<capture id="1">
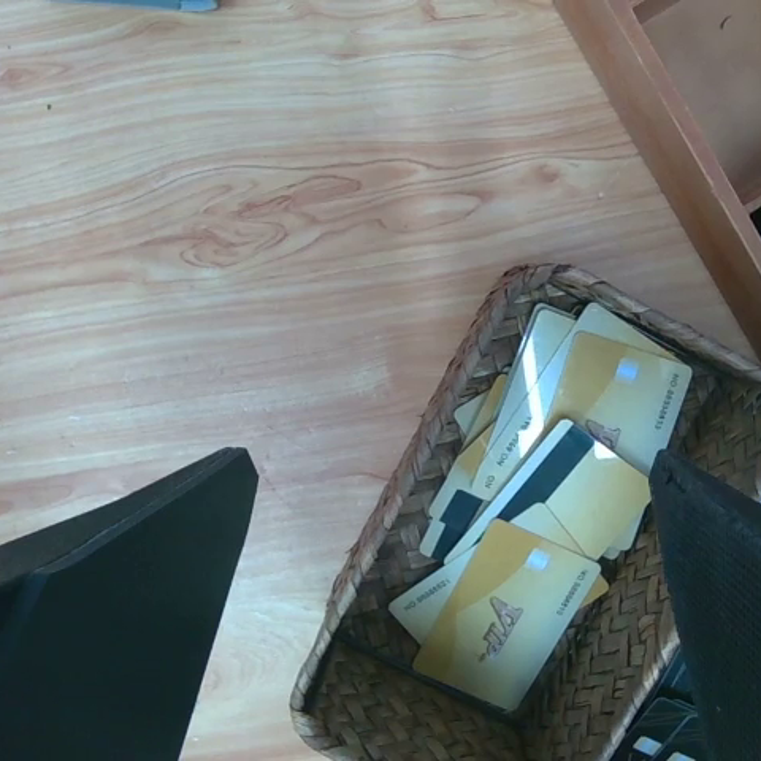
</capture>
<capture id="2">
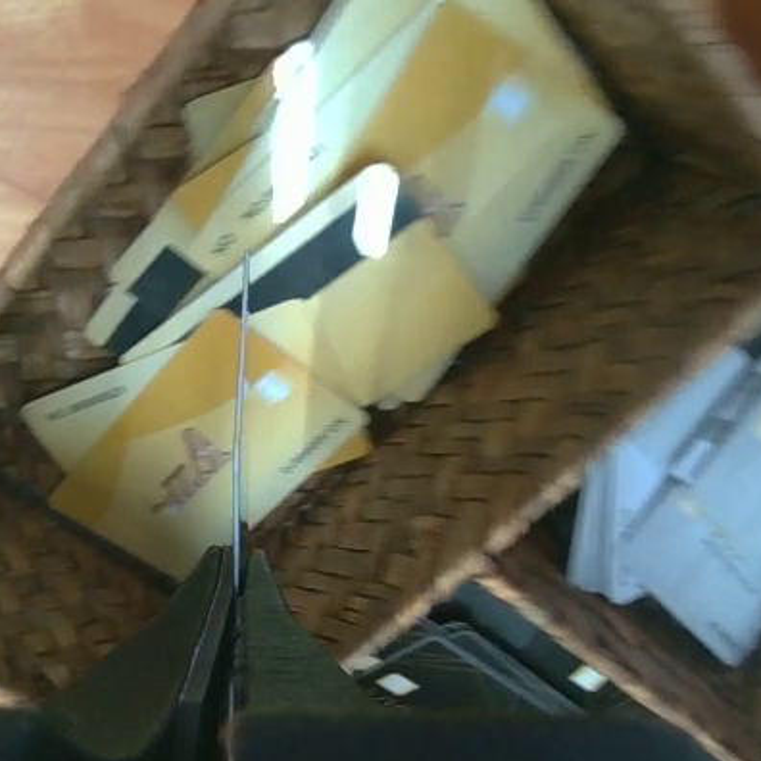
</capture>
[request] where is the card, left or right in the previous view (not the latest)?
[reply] Right.
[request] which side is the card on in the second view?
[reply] Left.
